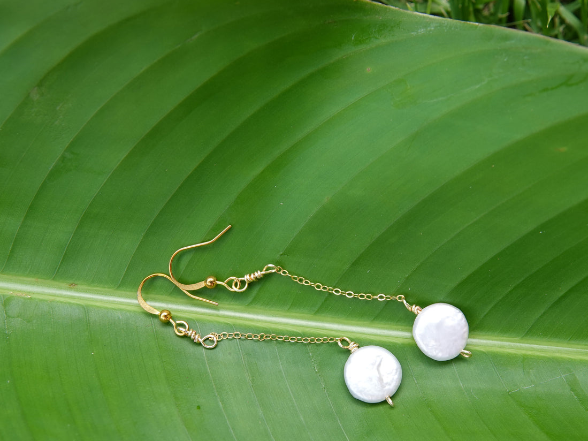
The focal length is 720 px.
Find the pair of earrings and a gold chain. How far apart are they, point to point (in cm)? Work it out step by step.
Pair of earrings: pixel (364, 360), depth ≈ 15.3 cm
Gold chain: pixel (251, 336), depth ≈ 15.6 cm
Gap in the image plane ≈ 2.5 cm
Depth gap = 15.6 - 15.3 = 0.3 cm
Straight-line distance = √(gap in the image plane² + depth gap²) = √(2.5² + 0.3²) = 2.5 cm
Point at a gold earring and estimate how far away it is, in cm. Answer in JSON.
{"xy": [426, 328], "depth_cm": 15.2}
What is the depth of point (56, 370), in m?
0.150
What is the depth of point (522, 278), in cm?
15.2
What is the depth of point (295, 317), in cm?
15.8
